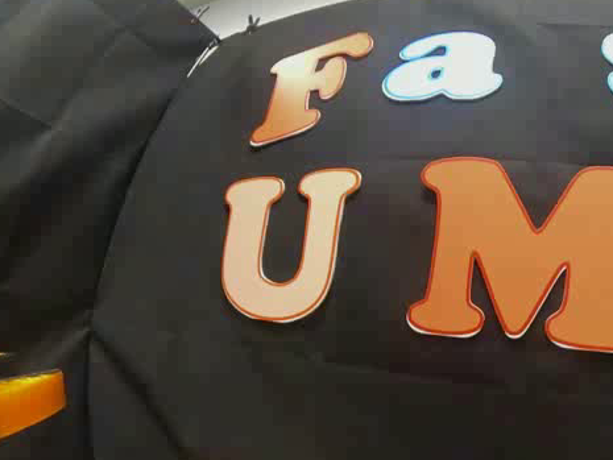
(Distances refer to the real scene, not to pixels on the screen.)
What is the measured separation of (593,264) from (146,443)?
0.907 meters

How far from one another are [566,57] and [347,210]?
1.769 ft

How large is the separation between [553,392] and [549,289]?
6.27 inches

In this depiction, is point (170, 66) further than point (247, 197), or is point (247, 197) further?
point (170, 66)

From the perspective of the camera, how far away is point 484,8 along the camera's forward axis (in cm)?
81.7

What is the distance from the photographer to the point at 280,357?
0.666 meters

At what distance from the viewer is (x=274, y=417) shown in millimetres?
637

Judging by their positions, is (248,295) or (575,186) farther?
(248,295)

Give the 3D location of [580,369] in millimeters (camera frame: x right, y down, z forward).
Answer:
(347, 195, 429)

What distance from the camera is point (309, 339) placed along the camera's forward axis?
650 millimetres

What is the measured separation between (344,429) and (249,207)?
0.484 meters

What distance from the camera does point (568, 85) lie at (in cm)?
61.7

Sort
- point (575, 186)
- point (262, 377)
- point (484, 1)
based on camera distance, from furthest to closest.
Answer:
1. point (484, 1)
2. point (262, 377)
3. point (575, 186)

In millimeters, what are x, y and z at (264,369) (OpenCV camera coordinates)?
(-79, 256, 673)

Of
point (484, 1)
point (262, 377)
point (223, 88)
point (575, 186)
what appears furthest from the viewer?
point (223, 88)

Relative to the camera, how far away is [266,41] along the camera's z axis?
1129mm

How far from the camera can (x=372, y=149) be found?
0.743 m

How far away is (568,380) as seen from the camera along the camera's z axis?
0.434 meters

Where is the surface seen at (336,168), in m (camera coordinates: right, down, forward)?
(0.050, -0.127, 0.763)

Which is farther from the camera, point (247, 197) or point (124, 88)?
point (124, 88)

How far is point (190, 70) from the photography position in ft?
4.187

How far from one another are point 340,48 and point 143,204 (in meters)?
0.631

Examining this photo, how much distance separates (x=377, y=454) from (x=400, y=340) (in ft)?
0.654
